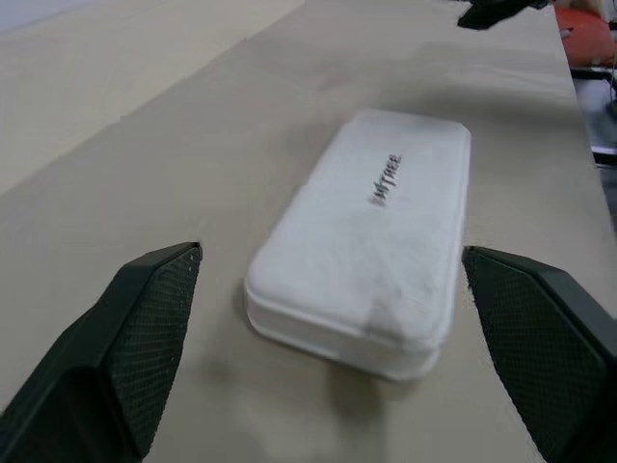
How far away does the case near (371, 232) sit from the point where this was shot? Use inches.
7.0 in
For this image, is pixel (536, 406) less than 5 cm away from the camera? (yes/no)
no
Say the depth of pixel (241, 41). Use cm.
46.2 cm
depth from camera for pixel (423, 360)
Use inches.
5.6 in
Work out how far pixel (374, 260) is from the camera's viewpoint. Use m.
0.164 m
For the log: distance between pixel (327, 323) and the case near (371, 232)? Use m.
0.052 m
